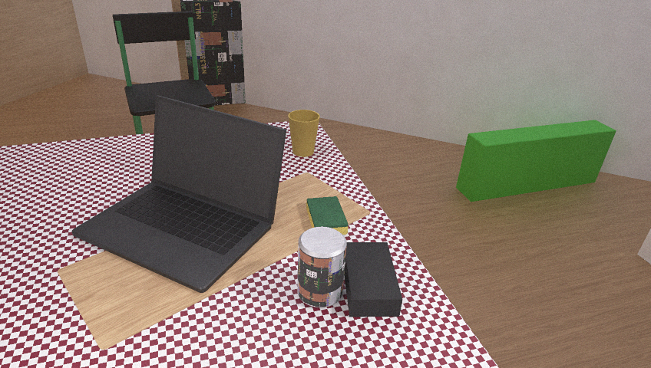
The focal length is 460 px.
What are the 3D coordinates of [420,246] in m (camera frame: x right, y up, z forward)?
(0.462, -0.305, 2.240)

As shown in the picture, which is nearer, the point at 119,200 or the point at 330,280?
the point at 330,280

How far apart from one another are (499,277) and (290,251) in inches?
60.14

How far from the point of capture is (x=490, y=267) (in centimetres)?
213.3

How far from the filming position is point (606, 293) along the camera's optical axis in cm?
202.1

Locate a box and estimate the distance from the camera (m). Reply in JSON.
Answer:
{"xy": [371, 280], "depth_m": 0.729}

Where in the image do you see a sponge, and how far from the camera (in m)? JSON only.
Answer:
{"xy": [327, 213], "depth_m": 0.902}

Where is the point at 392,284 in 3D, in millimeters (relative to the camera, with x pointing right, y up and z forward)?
(106, -159, 724)

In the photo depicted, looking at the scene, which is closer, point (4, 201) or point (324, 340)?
point (324, 340)

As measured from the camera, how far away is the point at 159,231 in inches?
33.50

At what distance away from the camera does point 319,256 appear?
0.670 m

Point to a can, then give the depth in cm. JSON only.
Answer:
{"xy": [321, 266], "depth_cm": 67.8}

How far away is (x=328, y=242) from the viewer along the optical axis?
69.3 centimetres

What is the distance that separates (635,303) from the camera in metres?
1.973

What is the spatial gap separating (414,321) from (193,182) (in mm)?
520

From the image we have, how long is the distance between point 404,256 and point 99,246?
54.8 cm

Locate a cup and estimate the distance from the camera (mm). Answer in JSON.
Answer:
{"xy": [303, 131], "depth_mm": 1106}

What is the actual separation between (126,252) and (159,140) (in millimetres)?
268

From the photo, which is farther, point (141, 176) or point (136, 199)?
point (141, 176)

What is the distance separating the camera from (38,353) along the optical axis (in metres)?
0.633

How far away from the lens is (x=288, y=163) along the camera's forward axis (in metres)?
1.120
